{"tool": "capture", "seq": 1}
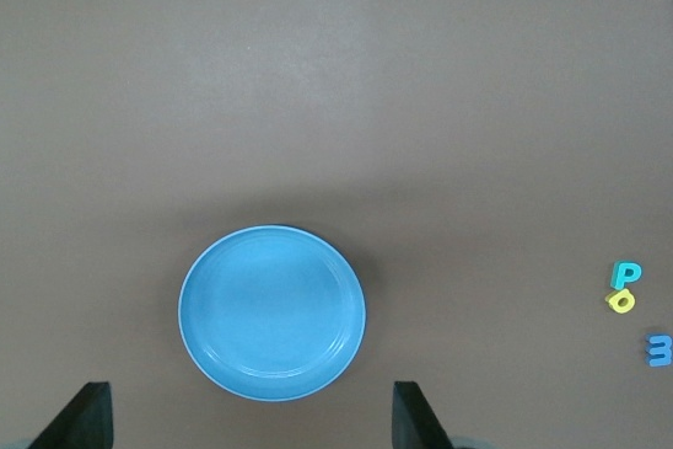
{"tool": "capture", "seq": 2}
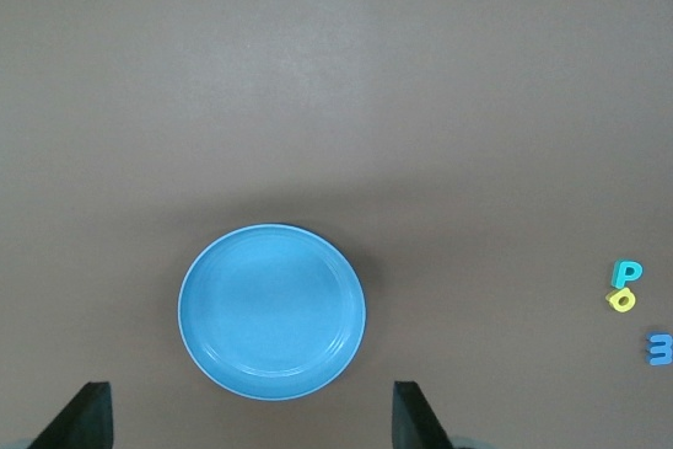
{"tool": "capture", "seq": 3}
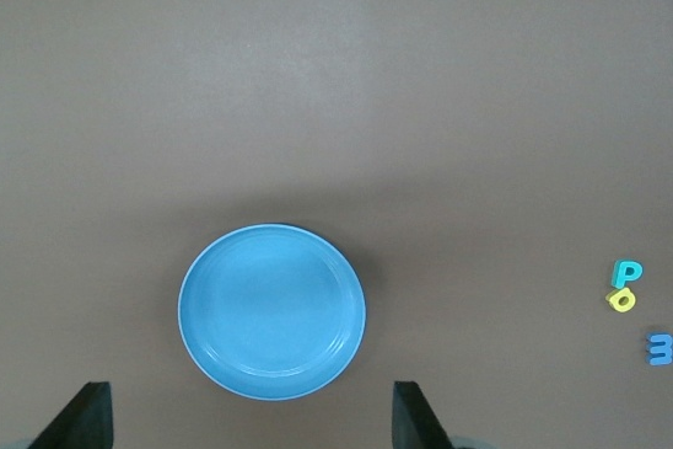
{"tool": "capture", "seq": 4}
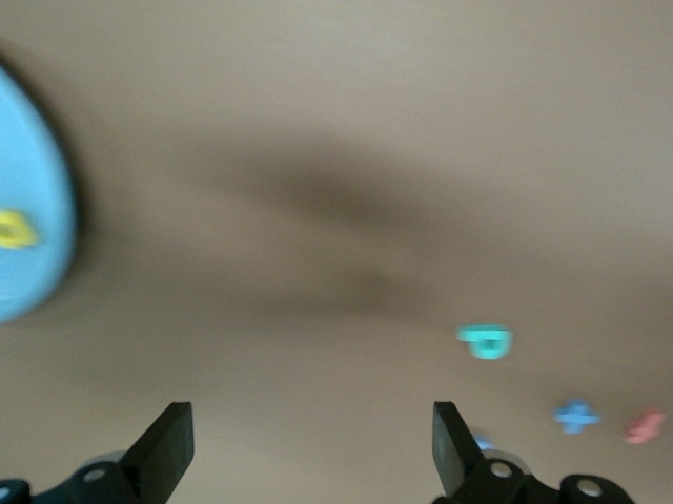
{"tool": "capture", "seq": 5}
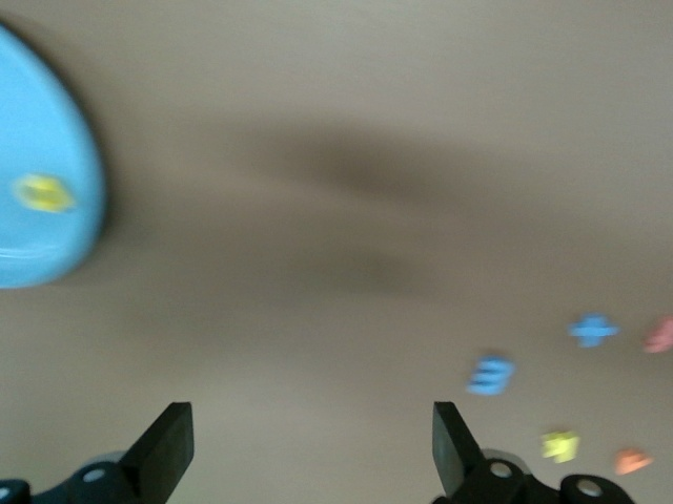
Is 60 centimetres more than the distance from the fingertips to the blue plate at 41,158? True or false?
True
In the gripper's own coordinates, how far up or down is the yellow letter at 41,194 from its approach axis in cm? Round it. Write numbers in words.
Ten centimetres up
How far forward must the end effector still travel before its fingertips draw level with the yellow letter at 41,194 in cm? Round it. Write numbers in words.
Thirteen centimetres
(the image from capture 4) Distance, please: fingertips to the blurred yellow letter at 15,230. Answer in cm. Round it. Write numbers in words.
Twenty-three centimetres
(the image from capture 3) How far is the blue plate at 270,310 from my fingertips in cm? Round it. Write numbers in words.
Thirty-six centimetres
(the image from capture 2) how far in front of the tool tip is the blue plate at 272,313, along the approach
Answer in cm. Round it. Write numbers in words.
Thirty-five centimetres
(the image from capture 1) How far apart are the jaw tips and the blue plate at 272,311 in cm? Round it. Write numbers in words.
Thirty-six centimetres
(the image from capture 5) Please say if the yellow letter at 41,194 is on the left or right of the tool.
Left
